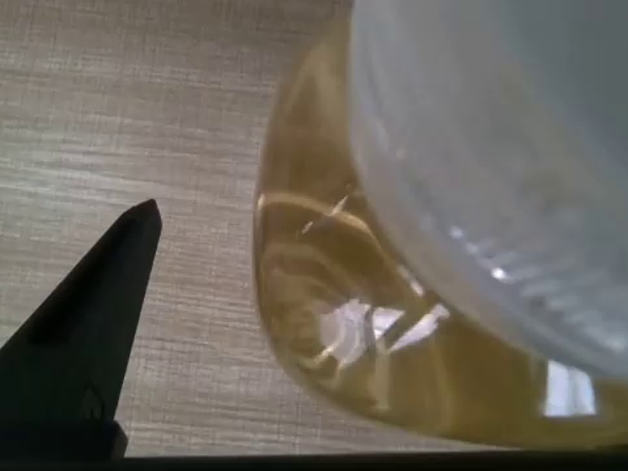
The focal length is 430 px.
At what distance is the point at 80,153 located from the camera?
193 millimetres

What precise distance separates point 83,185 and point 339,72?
13.1cm

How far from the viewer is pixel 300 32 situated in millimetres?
212

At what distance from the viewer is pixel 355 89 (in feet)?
0.674

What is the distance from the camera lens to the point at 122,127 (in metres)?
0.196

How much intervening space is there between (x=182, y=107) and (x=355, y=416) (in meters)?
0.161

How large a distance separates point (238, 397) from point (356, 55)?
16.8 cm

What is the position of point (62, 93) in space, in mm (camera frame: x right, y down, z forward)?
(-120, -67, 196)

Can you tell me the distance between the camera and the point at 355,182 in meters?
0.198

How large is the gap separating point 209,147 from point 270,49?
0.058 metres

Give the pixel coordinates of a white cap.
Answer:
(554, 170)

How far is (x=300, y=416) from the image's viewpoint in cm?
18.8

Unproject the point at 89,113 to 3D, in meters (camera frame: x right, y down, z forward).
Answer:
(-0.106, -0.058, 0.196)

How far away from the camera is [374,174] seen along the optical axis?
200 mm

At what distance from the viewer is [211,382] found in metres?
0.186
